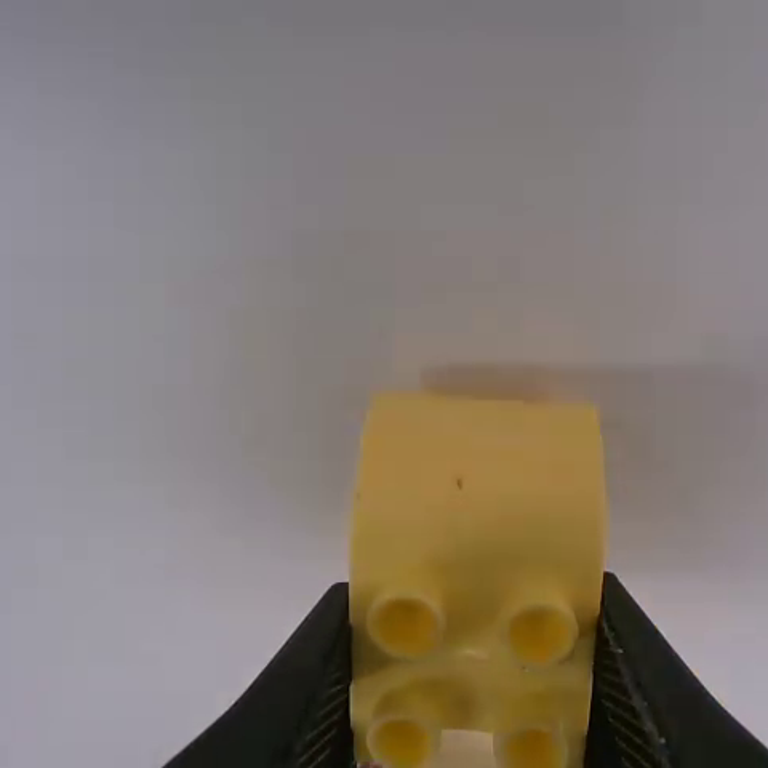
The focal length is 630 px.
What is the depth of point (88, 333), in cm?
9.5
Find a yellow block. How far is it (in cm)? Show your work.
Pixel: (479, 482)
Opposite edges: (466, 729), (486, 396)
Apparent span = sqrt((486 - 466)^2 + (729 - 396)^2) = 334 px
Physical span: about 4.4 cm
Depth = focal length * physical span / apparent span = 630 * 4.4 / 334 = 8.3 cm
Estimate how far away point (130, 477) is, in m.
0.110
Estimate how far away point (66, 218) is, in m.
0.086
